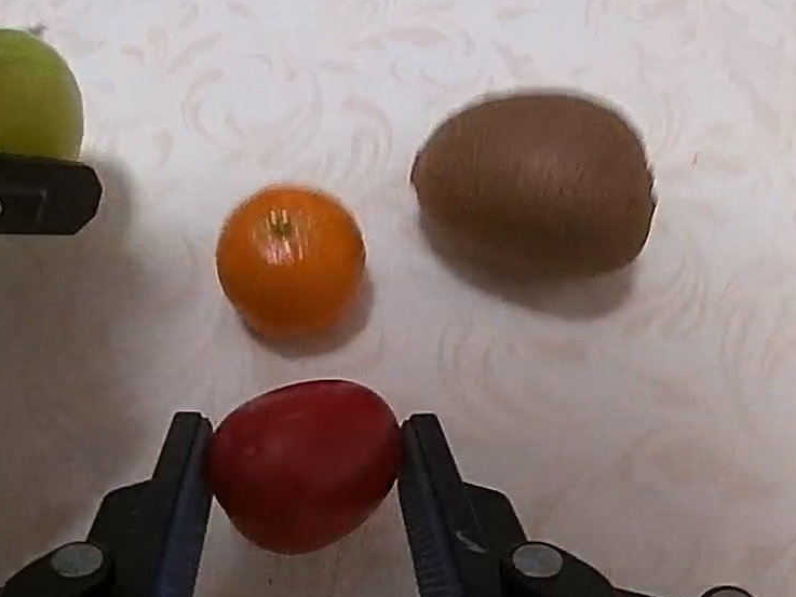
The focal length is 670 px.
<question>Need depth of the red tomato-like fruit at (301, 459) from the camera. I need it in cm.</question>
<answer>10.7 cm</answer>
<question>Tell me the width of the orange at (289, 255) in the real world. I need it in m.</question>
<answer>0.036 m</answer>
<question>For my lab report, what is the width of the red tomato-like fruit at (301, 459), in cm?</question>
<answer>3.4 cm</answer>
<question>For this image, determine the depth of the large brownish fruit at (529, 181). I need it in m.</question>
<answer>0.148 m</answer>
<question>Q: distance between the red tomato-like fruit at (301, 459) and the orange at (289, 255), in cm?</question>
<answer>5.8 cm</answer>
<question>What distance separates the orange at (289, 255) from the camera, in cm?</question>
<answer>15.4 cm</answer>
